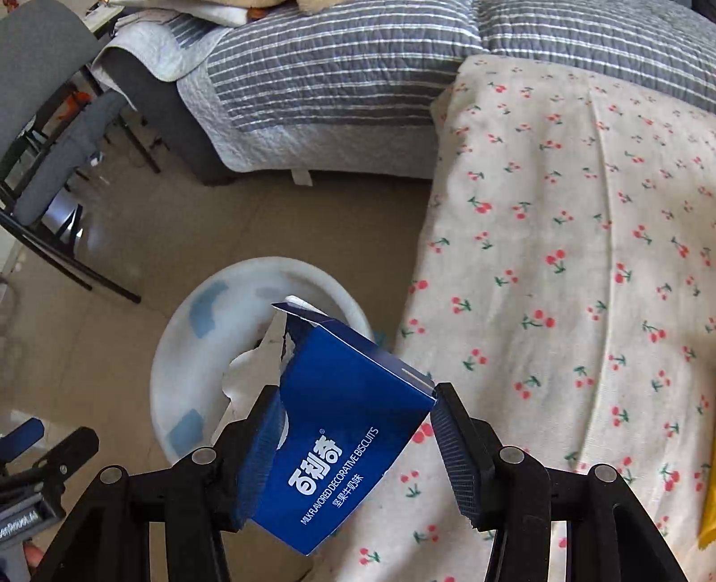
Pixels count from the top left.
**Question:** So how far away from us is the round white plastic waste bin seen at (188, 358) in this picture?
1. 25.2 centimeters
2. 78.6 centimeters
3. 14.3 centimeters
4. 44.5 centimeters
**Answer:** 1.

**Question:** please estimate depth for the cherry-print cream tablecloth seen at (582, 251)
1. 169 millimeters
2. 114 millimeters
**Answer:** 1.

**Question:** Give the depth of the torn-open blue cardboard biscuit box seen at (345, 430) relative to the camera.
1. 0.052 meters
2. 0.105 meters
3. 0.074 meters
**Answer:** 2.

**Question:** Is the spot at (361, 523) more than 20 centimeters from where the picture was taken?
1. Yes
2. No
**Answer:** 2.

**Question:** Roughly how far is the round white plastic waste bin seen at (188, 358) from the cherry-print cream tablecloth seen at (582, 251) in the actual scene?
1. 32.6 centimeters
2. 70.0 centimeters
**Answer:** 1.

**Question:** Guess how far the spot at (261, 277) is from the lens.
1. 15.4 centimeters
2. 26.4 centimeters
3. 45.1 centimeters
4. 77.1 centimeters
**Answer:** 2.

